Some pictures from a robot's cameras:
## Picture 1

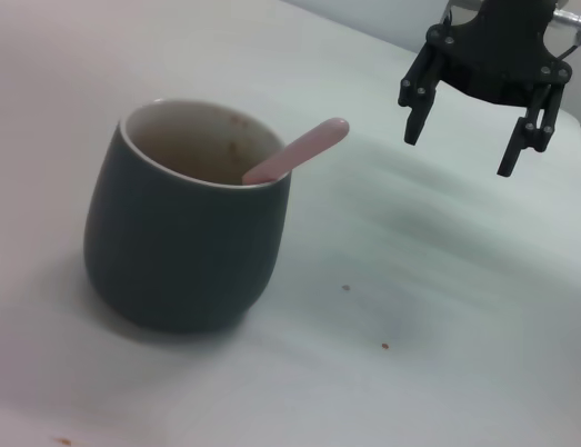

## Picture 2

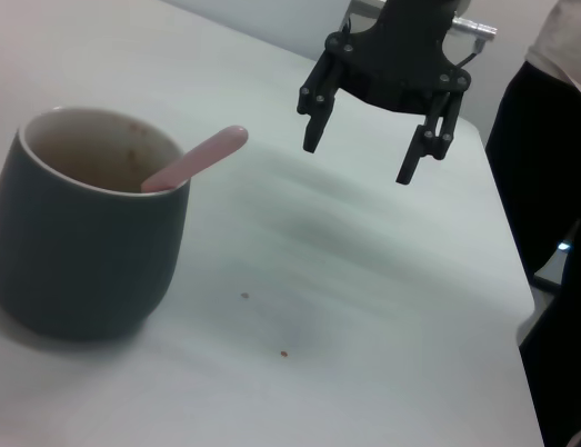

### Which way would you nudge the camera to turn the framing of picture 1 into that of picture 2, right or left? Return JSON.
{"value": "right"}

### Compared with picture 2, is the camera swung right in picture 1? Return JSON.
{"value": "no"}

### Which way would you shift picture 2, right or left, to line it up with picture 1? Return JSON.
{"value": "right"}

